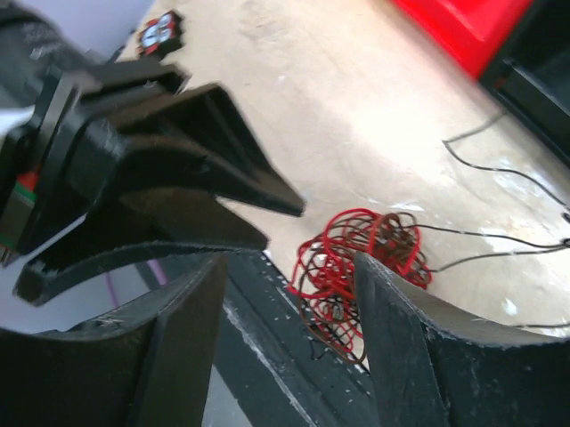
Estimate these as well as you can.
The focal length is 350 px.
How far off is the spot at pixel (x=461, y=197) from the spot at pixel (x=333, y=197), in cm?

I get 10.5 centimeters.

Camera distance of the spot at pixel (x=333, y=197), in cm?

It's roughly 31.7 centimeters from the lens.

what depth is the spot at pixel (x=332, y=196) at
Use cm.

Around 31.8 centimeters.

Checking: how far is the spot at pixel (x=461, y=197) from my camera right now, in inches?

10.5 inches.

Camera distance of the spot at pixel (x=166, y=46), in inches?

About 17.9 inches.

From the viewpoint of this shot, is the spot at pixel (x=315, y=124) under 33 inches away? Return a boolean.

true

